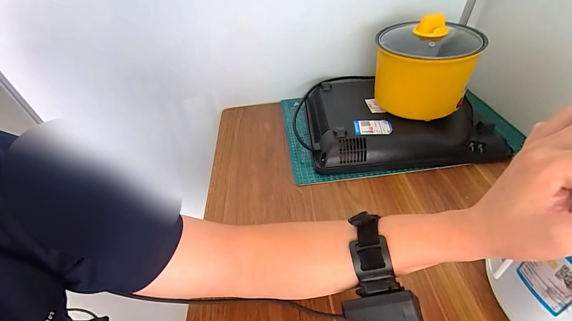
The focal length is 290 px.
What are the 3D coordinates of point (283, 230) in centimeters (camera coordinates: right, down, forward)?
(-0.3, 7.9, 33.0)

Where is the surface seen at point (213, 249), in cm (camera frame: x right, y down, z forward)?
(-7.5, 9.3, 30.3)

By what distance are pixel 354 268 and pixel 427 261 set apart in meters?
0.07

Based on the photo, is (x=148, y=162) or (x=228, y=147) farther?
(x=148, y=162)

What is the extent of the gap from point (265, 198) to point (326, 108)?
0.26m

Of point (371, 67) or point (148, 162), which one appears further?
point (148, 162)

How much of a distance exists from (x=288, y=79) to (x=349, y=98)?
0.17 m

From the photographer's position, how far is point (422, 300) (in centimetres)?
34.0

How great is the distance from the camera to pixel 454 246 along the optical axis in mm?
249

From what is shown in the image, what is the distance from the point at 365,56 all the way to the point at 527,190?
0.50m

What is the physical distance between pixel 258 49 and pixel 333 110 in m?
0.20

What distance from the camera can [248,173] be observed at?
54.8cm

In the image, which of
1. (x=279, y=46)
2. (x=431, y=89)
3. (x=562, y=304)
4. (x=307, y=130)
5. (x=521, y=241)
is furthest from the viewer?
(x=307, y=130)

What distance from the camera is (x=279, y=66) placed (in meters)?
0.67

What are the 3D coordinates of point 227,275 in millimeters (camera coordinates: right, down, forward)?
(-61, 121, 304)

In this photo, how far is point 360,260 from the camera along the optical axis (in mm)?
282

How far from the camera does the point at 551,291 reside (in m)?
0.25

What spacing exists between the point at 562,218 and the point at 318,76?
57.0 cm

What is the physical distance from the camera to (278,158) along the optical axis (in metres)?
0.57

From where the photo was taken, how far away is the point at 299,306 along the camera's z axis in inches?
12.60

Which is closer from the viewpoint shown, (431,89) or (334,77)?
(431,89)

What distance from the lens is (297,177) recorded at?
52.8 cm

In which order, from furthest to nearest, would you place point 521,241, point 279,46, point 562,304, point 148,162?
point 148,162, point 279,46, point 562,304, point 521,241
